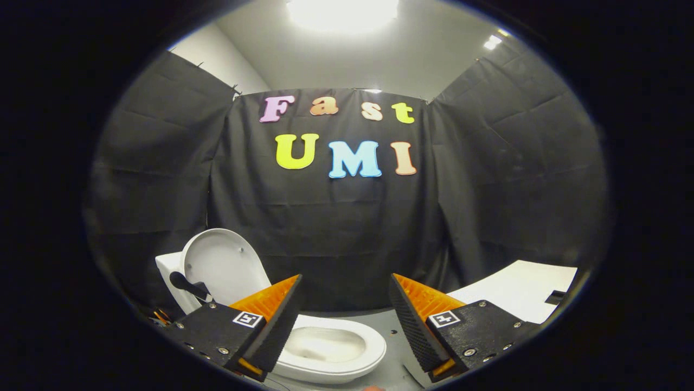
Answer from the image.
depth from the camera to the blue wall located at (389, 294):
No blue wall visible
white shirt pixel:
Not in view
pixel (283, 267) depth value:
108 cm
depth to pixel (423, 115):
136 cm
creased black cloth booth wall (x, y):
(347, 228)
